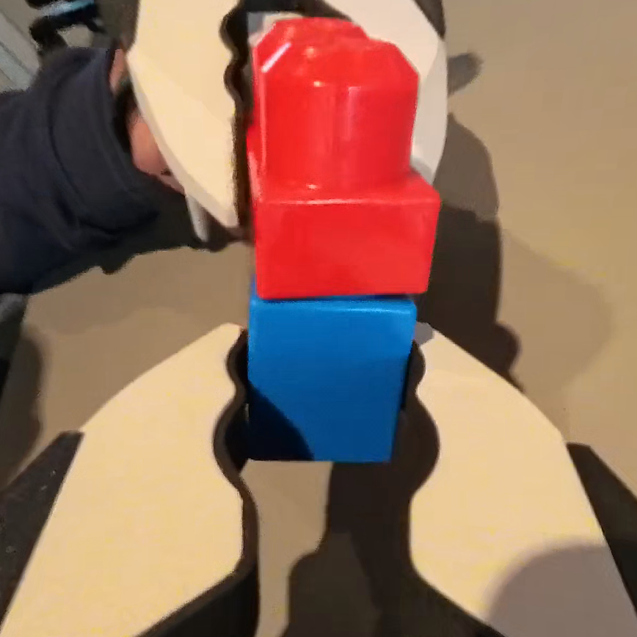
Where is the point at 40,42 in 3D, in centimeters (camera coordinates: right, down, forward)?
(-27.0, -26.5, 60.5)

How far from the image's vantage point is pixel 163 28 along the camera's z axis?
15.7cm

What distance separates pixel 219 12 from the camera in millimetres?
164

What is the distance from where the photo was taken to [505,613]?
6.6 centimetres

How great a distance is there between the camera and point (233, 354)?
11.5 centimetres

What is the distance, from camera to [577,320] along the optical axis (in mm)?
187

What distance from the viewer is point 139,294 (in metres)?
0.337

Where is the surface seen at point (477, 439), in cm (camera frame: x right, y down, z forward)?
(2.6, 2.0, 9.3)

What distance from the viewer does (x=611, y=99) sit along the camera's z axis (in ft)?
0.773

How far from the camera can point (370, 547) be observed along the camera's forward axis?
0.177 meters

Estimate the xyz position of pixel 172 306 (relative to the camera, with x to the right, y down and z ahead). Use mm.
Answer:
(-76, -5, 312)

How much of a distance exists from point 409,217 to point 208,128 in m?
0.056

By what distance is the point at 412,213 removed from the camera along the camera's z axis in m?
0.103
